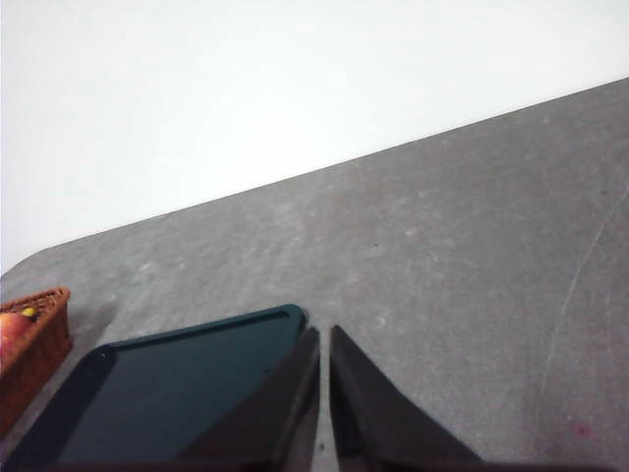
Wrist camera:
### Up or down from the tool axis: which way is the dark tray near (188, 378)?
down

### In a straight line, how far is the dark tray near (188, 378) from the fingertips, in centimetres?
32.8

